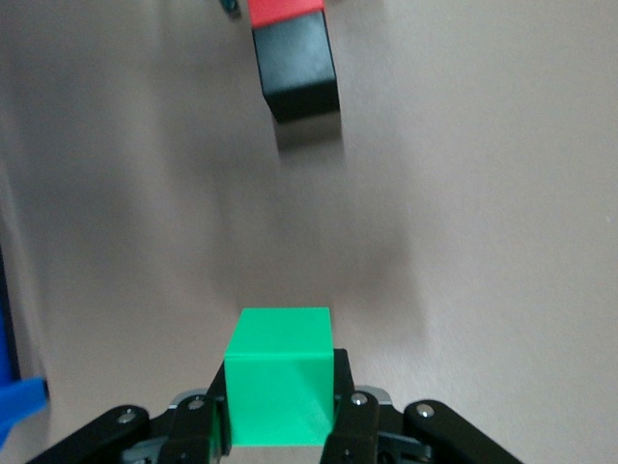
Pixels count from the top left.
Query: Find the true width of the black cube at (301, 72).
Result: around 3.3 cm
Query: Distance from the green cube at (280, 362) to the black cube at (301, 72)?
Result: around 12.2 cm
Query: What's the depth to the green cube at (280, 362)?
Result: around 11.8 cm
